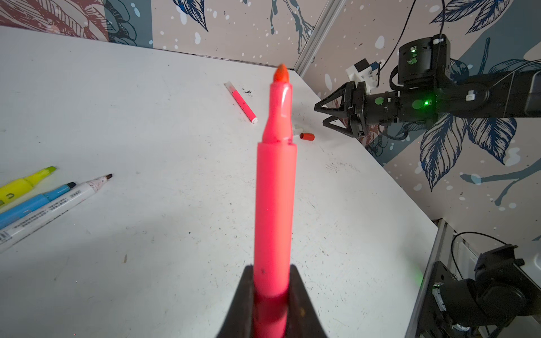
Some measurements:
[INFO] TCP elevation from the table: 16.6 centimetres
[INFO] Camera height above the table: 26.0 centimetres
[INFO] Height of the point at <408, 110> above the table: 19.5 centimetres
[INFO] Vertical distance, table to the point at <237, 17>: 9.5 centimetres
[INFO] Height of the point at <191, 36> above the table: 2.1 centimetres
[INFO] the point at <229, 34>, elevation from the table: 4.9 centimetres
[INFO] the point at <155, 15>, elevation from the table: 4.8 centimetres
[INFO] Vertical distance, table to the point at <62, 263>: 0.0 centimetres
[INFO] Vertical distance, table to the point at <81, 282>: 0.0 centimetres
